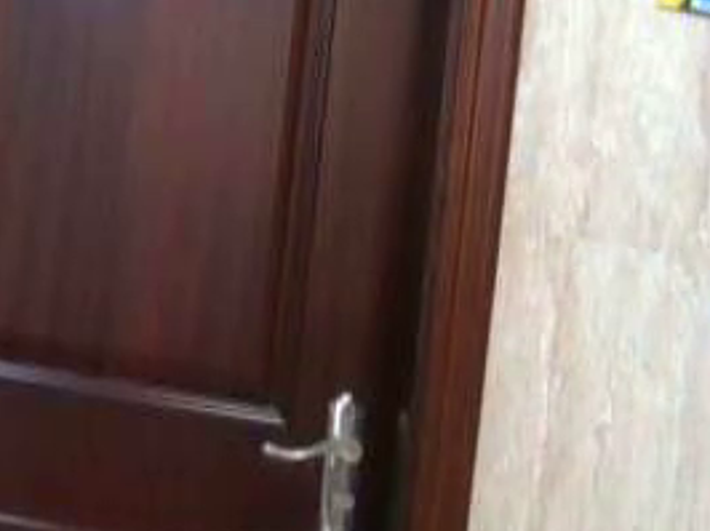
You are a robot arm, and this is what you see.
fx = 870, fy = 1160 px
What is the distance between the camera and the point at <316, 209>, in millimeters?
1064 millimeters.

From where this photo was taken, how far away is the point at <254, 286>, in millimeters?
1041 millimeters.

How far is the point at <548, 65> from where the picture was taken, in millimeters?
1045 millimeters.

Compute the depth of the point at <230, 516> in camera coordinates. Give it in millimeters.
1014 millimeters.

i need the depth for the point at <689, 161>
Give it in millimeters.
1079 millimeters.

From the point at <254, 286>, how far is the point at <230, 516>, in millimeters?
208 millimeters.

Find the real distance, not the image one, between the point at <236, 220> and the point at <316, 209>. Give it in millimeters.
97 millimeters.

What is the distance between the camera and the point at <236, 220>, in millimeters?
1041 millimeters.

